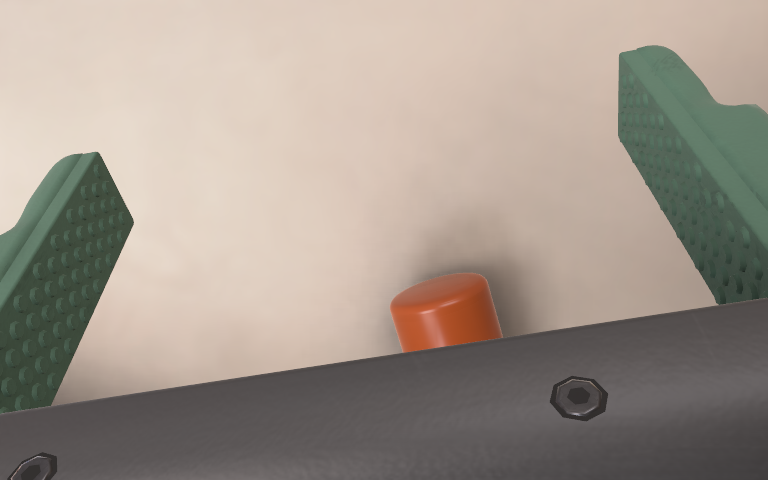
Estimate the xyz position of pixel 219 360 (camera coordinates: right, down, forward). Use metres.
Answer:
(-0.066, 0.048, 0.278)

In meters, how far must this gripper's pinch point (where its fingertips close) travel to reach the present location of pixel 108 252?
0.058

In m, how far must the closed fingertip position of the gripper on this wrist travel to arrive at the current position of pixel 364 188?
0.115

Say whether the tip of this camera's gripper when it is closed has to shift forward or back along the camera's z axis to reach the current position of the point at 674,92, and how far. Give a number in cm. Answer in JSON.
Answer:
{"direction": "back", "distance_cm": 2.9}

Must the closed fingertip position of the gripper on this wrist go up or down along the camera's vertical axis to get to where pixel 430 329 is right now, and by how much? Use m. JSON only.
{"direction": "down", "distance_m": 0.051}

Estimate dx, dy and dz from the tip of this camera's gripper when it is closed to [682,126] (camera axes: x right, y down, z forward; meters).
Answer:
(0.054, 0.003, -0.038)

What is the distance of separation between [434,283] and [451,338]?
0.027 meters

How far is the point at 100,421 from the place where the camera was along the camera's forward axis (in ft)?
0.224

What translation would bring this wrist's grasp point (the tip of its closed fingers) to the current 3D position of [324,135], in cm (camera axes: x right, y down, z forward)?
(-1.7, -1.9, 11.4)

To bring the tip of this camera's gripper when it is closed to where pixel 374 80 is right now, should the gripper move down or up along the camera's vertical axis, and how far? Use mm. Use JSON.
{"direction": "up", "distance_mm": 39}

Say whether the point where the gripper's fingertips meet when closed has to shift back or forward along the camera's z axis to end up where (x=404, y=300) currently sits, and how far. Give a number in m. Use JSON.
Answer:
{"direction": "forward", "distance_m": 0.089}

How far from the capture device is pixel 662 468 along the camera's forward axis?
0.174ft

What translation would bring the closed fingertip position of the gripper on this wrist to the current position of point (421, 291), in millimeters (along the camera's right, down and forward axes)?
(19, 39, 94)

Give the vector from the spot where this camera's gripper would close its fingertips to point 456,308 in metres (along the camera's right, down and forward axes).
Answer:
(0.030, 0.044, 0.078)

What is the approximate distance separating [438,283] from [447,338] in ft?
0.084

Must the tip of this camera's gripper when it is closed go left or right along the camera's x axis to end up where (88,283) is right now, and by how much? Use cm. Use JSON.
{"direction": "left", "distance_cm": 5.3}

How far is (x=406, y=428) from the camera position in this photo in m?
0.060

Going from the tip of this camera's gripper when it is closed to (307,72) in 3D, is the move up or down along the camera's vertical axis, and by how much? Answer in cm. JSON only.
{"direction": "up", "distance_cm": 4.2}

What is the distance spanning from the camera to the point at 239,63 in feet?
0.868

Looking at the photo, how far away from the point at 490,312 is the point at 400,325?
3.1 centimetres
